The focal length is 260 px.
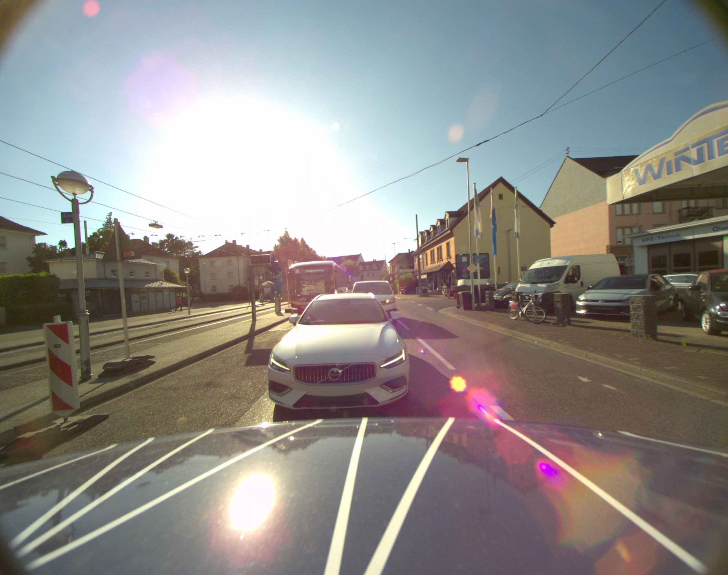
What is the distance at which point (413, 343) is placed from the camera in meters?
7.41

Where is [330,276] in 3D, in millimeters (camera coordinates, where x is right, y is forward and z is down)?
(-1914, 14190, -767)

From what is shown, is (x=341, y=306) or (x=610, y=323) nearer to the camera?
(x=341, y=306)

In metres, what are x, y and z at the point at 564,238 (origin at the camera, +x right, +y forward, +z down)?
(27.68, 35.63, -7.22)

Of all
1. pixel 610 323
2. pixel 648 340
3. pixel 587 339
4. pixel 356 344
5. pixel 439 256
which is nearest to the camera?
pixel 356 344

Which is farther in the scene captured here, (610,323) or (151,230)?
(151,230)

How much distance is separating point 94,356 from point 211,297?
147 feet

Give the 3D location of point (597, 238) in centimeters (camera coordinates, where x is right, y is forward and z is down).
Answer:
(2782, 3066, -626)

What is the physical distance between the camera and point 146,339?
33.3 feet

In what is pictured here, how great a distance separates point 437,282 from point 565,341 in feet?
95.4

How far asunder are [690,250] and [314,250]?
7307 centimetres

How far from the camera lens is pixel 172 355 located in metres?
6.79

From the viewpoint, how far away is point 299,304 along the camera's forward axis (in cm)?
1394

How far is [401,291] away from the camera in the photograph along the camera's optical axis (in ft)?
139

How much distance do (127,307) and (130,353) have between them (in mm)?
23899

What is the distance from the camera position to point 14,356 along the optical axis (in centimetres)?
856

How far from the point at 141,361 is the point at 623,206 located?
1377 centimetres

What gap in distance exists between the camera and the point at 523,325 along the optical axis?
9.16 metres

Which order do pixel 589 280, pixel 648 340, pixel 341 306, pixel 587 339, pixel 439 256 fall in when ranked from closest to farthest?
1. pixel 341 306
2. pixel 648 340
3. pixel 587 339
4. pixel 589 280
5. pixel 439 256

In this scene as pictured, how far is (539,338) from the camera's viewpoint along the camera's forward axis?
7198 mm

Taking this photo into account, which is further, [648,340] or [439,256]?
[439,256]

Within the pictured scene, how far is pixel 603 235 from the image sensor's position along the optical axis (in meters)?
29.8

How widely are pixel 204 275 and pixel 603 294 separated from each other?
221 feet
